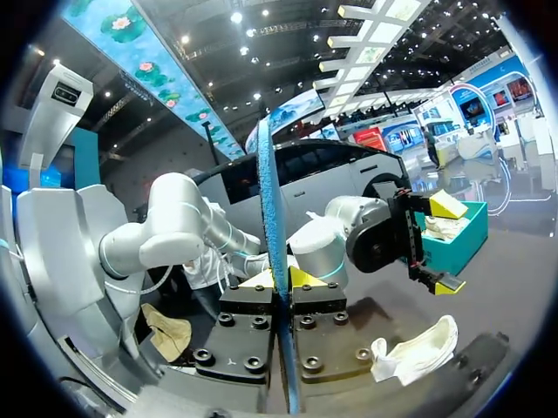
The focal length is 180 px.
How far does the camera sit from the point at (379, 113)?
roughly 670.8 cm

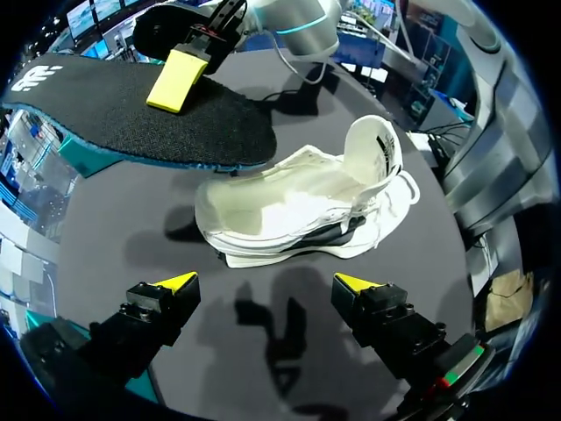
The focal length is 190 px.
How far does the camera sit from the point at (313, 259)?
roughly 23.9 cm

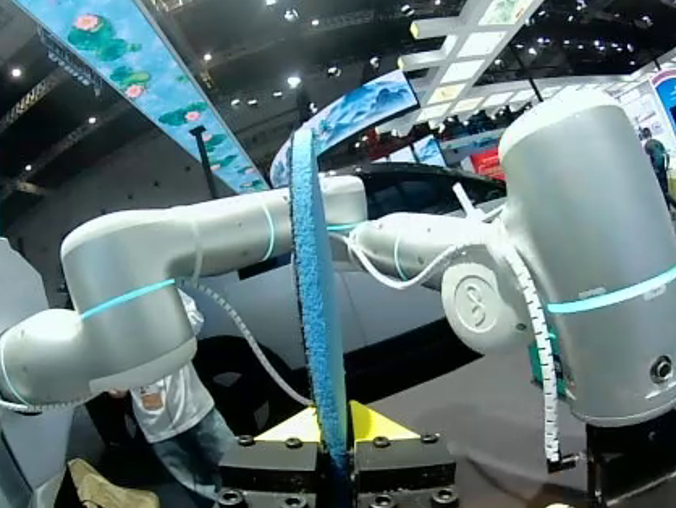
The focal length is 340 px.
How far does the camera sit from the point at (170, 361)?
roughly 32.5 cm

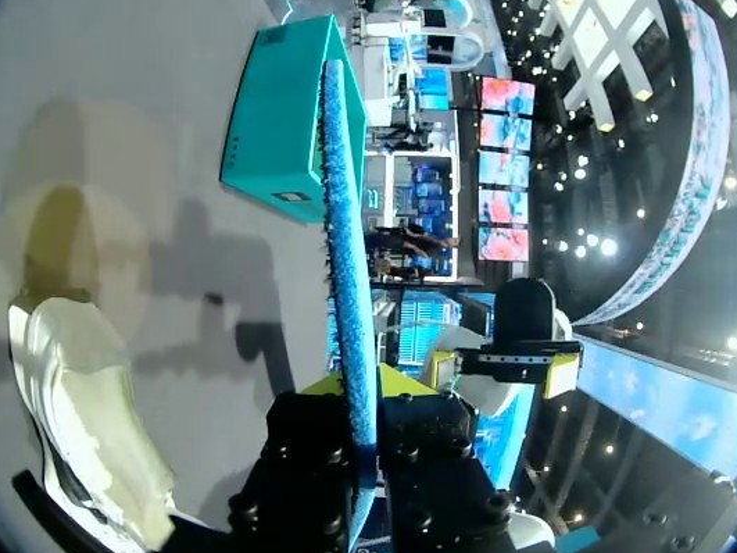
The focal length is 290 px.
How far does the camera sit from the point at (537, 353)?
roughly 24.1 cm

